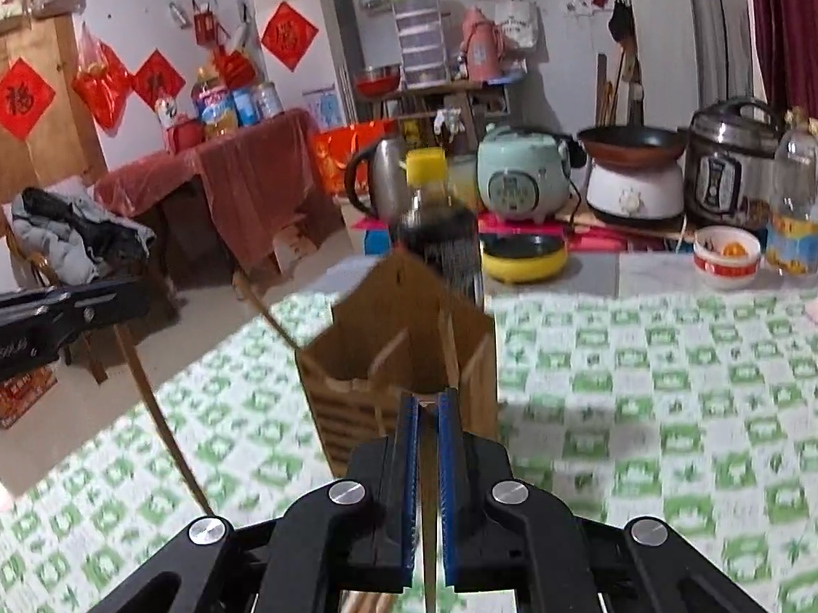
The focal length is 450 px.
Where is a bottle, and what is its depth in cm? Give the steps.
Position in the image: (438, 227)
Edges: (392, 233), (477, 225)
Apparent span = sqrt((477 - 392)**2 + (233 - 225)**2) = 85 px
True span ~ 6.7 cm
Depth = focal length * true span / apparent span = 450 * 6.7 / 85 = 35.5 cm
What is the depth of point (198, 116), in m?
1.602
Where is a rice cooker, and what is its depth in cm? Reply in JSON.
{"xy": [729, 142], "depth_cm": 72.4}
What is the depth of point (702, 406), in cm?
38.7
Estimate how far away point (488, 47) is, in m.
1.907
